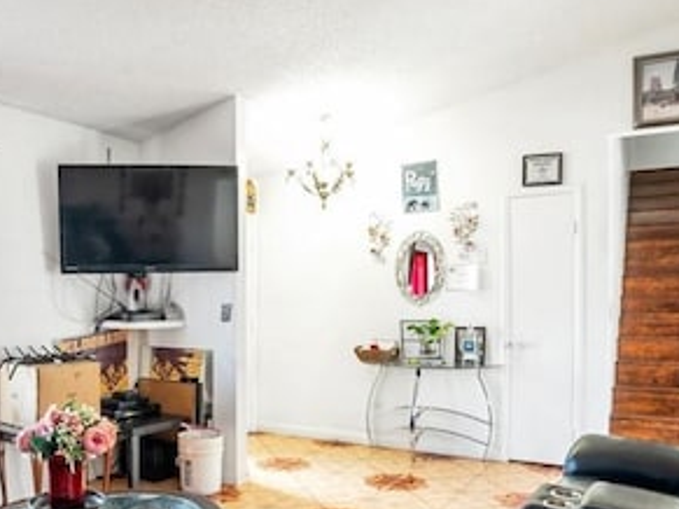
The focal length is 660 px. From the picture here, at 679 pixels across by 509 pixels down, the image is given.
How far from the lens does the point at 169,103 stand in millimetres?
4329

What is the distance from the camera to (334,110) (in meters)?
5.14

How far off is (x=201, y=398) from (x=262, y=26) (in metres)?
2.41

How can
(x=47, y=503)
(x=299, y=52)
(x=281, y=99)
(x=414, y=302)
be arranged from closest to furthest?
1. (x=47, y=503)
2. (x=299, y=52)
3. (x=281, y=99)
4. (x=414, y=302)

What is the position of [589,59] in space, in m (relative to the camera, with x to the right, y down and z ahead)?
(1.73, -1.37, 5.13)

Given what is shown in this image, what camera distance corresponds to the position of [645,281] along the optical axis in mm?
6248

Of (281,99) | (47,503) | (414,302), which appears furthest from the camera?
(414,302)

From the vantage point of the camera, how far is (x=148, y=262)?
409 cm

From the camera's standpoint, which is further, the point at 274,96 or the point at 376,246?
the point at 376,246

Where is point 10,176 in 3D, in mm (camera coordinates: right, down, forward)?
(-2076, -493, 3907)

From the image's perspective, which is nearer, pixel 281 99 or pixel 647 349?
pixel 281 99

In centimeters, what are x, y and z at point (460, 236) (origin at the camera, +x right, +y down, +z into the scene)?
(91, -12, 538)

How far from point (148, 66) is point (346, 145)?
2393 millimetres

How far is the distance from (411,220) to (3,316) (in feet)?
10.7

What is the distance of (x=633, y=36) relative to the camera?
16.1 ft

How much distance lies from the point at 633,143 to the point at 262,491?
202 inches

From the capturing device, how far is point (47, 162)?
4.17m

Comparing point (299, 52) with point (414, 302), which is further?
point (414, 302)

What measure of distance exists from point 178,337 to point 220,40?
6.83 feet

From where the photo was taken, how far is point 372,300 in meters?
5.69

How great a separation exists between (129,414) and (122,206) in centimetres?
135

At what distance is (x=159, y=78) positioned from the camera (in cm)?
390

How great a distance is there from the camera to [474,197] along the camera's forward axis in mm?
5365
